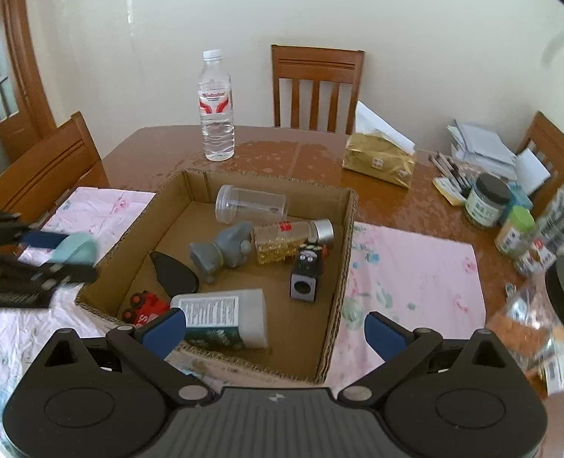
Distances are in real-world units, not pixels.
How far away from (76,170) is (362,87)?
3.674 ft

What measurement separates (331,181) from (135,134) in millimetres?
555

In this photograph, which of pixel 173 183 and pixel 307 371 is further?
pixel 173 183

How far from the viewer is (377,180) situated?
48.9 cm

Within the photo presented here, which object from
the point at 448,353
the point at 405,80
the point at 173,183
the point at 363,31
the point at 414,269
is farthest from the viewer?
the point at 405,80

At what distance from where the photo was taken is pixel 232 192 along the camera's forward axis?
35.8 cm

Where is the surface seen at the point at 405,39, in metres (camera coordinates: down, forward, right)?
(-0.799, 0.875, 0.511)

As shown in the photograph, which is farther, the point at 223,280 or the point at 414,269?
the point at 414,269

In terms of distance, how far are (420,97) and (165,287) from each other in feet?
4.098

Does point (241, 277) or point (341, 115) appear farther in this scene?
point (341, 115)

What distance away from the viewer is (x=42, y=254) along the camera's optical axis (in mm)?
353

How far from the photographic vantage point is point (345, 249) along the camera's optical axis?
278 millimetres

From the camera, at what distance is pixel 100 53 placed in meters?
1.074

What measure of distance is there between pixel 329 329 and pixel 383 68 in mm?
1172

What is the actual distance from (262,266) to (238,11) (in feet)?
3.823

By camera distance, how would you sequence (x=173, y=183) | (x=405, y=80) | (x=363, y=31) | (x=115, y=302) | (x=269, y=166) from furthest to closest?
(x=405, y=80) > (x=363, y=31) > (x=269, y=166) > (x=173, y=183) > (x=115, y=302)

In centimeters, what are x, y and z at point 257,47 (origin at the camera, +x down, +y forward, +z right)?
(-80.2, 103.3, -10.2)

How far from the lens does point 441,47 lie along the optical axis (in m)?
0.845

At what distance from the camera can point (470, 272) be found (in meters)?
0.333

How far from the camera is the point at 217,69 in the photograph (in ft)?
1.374

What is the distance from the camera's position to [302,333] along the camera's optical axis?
268 mm

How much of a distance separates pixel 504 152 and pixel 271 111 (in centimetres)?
106.9

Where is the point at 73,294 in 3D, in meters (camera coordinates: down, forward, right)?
(0.086, 0.301, -0.293)
